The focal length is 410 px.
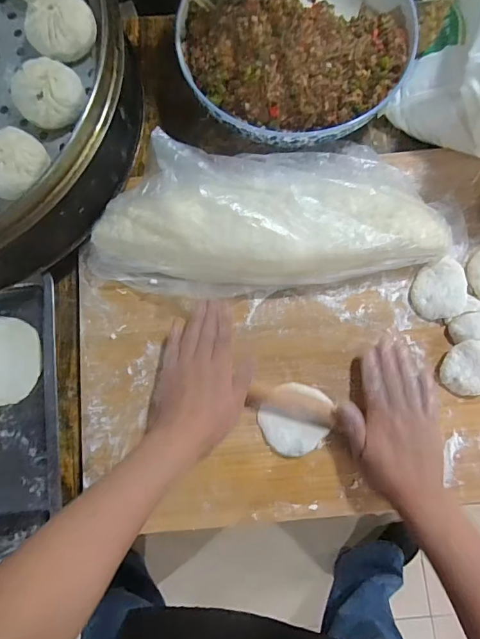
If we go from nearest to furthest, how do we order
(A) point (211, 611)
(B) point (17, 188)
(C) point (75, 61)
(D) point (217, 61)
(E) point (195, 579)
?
(B) point (17, 188)
(C) point (75, 61)
(D) point (217, 61)
(A) point (211, 611)
(E) point (195, 579)

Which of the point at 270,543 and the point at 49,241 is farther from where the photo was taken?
the point at 270,543

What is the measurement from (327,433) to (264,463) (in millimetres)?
81

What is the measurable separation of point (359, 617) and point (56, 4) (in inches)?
41.31

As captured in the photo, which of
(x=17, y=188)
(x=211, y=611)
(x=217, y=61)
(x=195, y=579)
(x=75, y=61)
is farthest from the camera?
(x=195, y=579)

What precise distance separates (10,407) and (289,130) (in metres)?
0.491

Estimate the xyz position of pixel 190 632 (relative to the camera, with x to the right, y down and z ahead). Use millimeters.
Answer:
(-82, 526, 702)

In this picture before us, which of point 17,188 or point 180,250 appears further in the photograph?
point 180,250

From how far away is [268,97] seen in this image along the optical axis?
48.4 centimetres

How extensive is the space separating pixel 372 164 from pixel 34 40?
1.255 feet

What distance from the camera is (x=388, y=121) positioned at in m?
0.564

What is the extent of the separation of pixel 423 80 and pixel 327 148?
14.3 cm

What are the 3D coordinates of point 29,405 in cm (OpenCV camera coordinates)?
(-26.5, 10.9, 52.9)

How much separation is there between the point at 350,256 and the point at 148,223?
0.230 m

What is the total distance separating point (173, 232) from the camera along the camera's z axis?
1.515 ft

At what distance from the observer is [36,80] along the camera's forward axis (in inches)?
15.49

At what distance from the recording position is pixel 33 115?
1.336ft

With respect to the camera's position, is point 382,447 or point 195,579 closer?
point 382,447

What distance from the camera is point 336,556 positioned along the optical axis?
1123 mm

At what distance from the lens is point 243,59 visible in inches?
18.87

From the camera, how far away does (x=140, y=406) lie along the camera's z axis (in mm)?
502

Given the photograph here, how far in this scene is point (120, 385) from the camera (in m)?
0.507

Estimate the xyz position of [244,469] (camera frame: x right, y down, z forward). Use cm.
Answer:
(0.5, 17.3, 47.7)
